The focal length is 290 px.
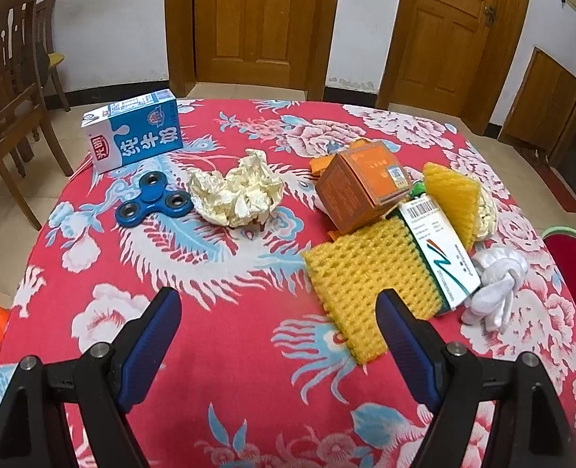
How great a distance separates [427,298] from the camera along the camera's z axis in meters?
0.178

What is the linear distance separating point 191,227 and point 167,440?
0.168 m

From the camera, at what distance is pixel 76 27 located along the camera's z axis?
1072 millimetres

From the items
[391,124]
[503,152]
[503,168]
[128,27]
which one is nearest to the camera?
[391,124]

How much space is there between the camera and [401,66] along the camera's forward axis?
1.622 metres

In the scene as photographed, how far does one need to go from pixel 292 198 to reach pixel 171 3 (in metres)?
1.671

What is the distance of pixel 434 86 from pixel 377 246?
7.102 feet

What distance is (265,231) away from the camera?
0.234 m

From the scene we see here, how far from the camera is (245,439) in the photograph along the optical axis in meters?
0.132

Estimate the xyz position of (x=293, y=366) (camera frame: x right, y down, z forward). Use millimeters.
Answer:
(4, 83, 166)

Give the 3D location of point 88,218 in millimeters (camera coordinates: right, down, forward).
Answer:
(-189, -12, 223)

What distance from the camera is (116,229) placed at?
0.719 ft

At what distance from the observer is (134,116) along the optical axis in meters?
0.244

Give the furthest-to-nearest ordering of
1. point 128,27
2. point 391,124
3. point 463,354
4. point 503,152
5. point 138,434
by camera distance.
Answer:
point 503,152
point 128,27
point 391,124
point 138,434
point 463,354

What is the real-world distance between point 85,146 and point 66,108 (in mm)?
677

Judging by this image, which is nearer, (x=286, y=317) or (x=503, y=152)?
(x=286, y=317)

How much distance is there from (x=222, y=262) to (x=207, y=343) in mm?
65

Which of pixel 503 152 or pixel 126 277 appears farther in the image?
pixel 503 152

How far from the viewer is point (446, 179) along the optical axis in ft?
0.646

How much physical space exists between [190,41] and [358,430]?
2.046 meters

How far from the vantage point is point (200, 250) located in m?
0.216

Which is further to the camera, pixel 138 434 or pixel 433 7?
pixel 433 7

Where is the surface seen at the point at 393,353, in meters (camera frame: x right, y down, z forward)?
(0.040, 0.046, 0.097)
